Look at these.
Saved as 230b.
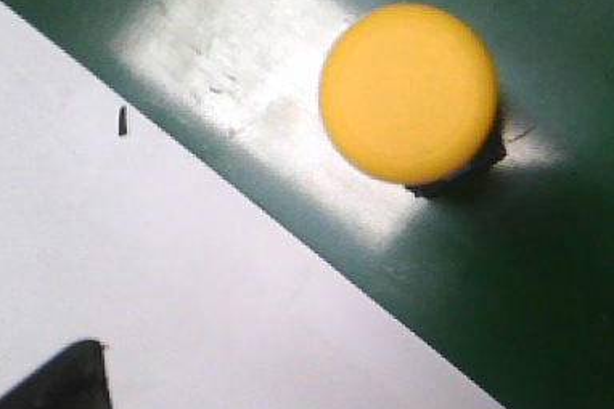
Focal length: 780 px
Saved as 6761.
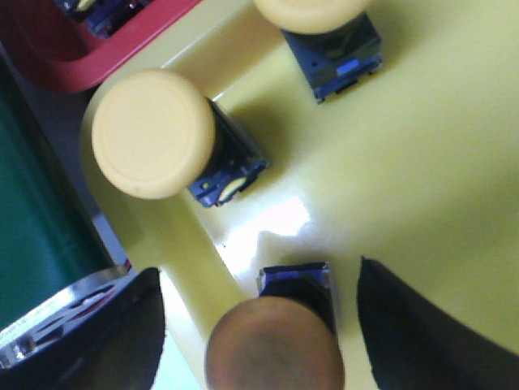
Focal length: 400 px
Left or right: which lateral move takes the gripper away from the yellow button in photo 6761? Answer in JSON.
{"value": "right"}
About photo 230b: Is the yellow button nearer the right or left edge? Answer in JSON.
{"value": "right"}
